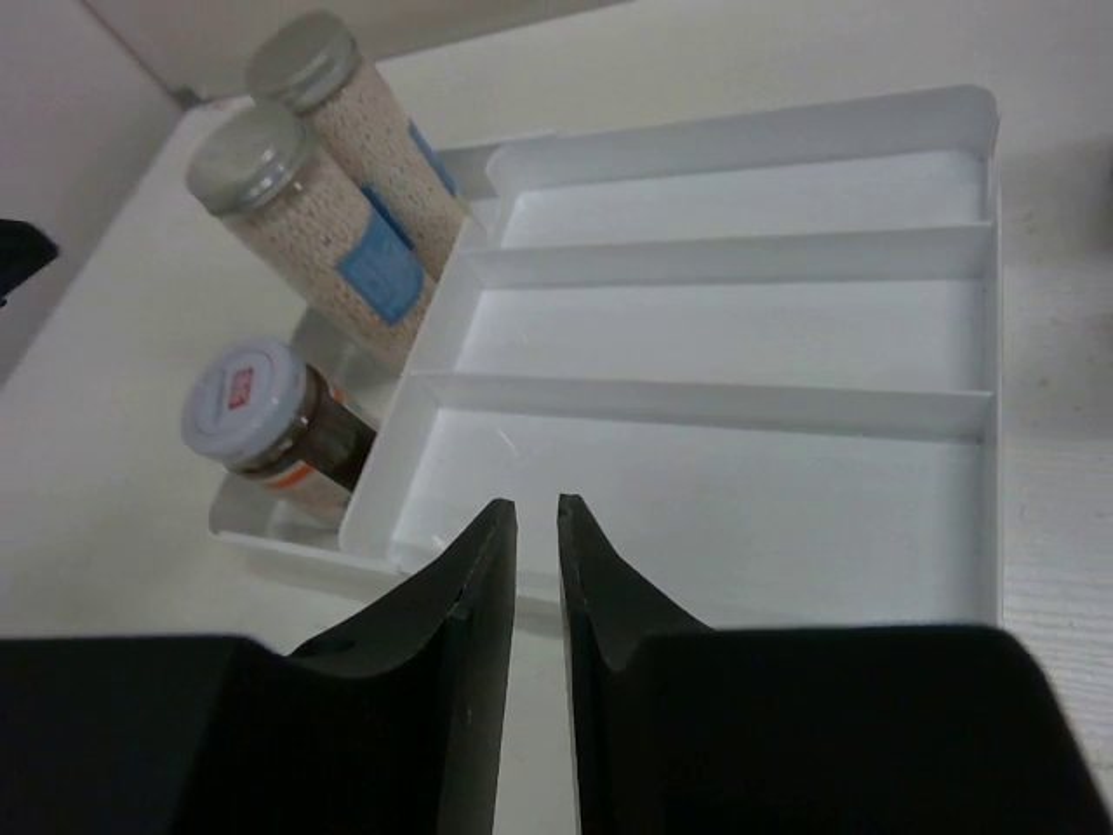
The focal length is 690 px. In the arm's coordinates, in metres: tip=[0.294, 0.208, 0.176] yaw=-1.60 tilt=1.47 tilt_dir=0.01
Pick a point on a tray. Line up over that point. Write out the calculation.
Tray: pixel (720, 329)
Going straight down, the gripper lands at: (699, 670)
Offset right in the image ≈ 0.031 m
Offset up in the image ≈ 0.158 m
Image right, in the arm's axes = (cos(yaw), sin(yaw)) = (cos(-1.60), sin(-1.60)) = (-0.029, -1.000)
Image up, in the arm's axes = (-sin(yaw), cos(yaw)) = (1.000, -0.029)
Move = offset right · image right + offset up · image up = 0.031 · (-0.029, -1.000) + 0.158 · (1.000, -0.029) = (0.157, -0.036) m
Target = tip + move = (0.294, 0.208) + (0.157, -0.036) = (0.451, 0.172) m
Distance to move = √(0.157² + (-0.036)²) = 0.161 m
Lined up before moving (within 0.02 m)? 0.161 ≥ 0.02, so no
